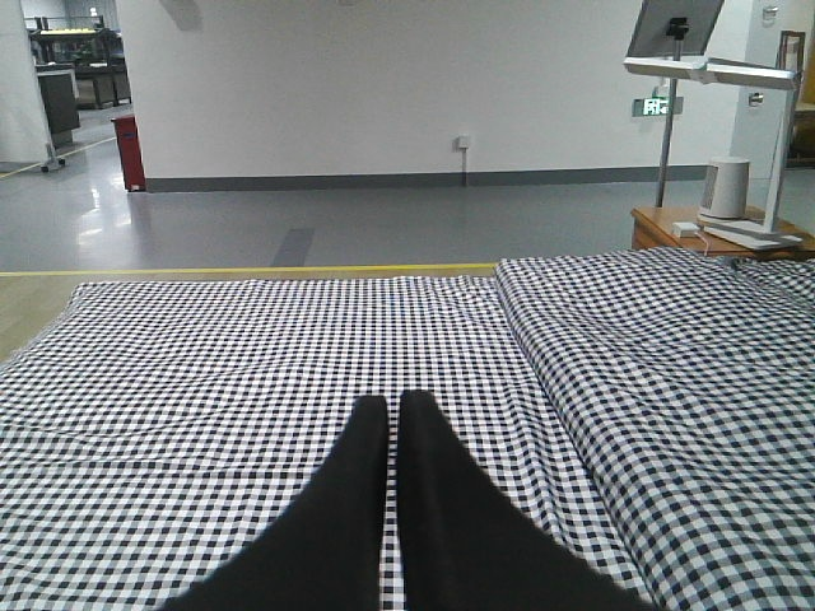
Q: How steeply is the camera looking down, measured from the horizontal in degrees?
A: about 23°
